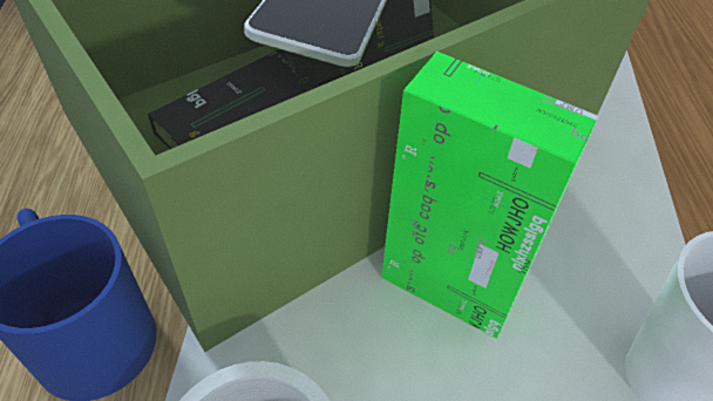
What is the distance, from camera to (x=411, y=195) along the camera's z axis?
1.154 ft

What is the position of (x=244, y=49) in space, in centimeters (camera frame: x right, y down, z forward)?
(-10.5, -14.3, 57.9)

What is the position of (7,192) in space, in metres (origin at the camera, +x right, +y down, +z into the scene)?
(-0.261, -0.006, 0.475)

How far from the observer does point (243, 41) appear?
57.2cm

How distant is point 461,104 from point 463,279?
0.434 ft

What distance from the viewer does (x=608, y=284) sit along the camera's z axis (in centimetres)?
43.8

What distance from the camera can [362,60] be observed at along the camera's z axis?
0.516 m

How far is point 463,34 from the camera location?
33.8 centimetres

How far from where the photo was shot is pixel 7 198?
47.2 centimetres

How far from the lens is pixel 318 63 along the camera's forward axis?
503 millimetres

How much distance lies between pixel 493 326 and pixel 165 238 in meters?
0.216

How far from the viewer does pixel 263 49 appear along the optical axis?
0.585 m

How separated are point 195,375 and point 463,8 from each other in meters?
0.424

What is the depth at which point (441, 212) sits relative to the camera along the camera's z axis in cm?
34.8

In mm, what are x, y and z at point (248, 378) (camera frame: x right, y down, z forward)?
(-58, 96, 342)
